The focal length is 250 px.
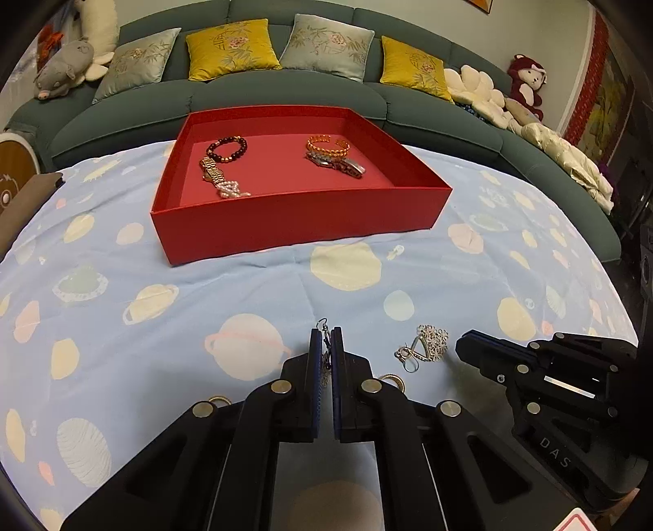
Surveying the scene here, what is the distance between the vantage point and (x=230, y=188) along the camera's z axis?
0.718 ft

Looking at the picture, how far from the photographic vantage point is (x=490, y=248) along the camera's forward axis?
0.239m

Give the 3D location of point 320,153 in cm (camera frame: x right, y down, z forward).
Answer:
(-0.9, -15.3, 29.6)

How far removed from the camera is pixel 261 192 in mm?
230

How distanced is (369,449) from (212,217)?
16.1 cm

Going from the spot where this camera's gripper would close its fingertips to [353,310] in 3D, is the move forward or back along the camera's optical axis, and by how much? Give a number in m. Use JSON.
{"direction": "forward", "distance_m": 0.033}

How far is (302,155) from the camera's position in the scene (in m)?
0.294

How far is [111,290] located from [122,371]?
2.60 inches

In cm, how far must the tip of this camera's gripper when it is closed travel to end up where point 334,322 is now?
2.7

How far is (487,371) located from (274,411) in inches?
4.51

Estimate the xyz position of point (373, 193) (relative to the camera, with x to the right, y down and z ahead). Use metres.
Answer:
(0.032, -0.058, 0.173)

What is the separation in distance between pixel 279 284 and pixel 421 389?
114mm

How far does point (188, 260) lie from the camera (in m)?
0.161

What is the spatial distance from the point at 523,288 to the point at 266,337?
25.4 cm

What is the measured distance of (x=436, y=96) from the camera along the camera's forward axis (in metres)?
0.981

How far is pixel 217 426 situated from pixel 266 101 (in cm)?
86.9

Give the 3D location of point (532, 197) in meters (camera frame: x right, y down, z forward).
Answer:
(0.462, -0.174, 0.413)

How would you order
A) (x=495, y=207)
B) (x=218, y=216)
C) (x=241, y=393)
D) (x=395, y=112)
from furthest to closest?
(x=395, y=112), (x=495, y=207), (x=218, y=216), (x=241, y=393)

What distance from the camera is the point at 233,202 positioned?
14.0 cm

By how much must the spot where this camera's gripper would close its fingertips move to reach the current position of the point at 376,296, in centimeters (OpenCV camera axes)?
(3.4, -2.0, 4.3)

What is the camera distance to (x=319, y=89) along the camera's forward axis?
28.02 inches

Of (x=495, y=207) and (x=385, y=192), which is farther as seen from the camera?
(x=495, y=207)

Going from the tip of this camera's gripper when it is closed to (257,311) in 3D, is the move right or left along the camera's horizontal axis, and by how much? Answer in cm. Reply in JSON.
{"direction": "left", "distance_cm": 4.4}

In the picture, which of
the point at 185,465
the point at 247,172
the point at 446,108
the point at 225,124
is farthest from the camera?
the point at 446,108

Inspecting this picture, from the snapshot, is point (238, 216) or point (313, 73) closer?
point (238, 216)

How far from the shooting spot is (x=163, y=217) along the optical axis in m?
0.126
